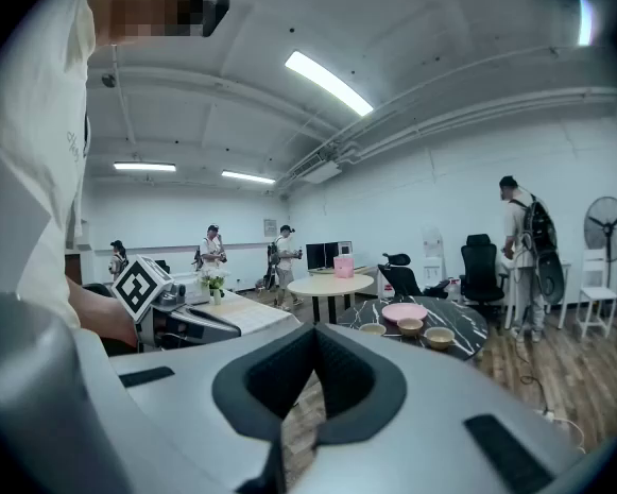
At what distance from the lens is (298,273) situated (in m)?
4.733

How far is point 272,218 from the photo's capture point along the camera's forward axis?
198.10 inches

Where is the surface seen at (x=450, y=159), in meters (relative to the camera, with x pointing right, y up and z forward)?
(2.200, 1.361, 1.789)

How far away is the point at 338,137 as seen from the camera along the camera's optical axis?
2.784 metres

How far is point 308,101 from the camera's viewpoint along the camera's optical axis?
2.038 meters

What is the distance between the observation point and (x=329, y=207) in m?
3.913

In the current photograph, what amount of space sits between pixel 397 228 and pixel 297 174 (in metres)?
2.439

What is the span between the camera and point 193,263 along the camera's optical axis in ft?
8.453

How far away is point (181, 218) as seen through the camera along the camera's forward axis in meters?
3.501

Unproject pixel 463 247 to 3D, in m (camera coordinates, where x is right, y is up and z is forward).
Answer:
(2.177, -0.003, 1.711)

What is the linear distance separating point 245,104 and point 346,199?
264.9 centimetres

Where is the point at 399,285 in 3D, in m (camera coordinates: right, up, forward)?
(1.012, -0.428, 1.608)

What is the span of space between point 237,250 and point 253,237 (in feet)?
1.967

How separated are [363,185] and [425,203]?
1321 mm

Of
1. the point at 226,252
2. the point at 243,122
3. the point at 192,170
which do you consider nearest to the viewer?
the point at 243,122

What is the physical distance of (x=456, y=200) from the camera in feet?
5.936

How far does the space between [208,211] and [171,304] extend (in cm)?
459.9

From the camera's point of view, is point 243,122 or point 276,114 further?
point 243,122

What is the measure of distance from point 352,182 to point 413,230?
5.636 feet

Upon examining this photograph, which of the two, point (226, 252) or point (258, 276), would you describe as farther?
point (258, 276)

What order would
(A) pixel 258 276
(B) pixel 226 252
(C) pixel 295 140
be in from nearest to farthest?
1. (C) pixel 295 140
2. (B) pixel 226 252
3. (A) pixel 258 276

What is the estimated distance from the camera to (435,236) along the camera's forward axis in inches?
78.81

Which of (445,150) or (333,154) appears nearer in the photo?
(445,150)
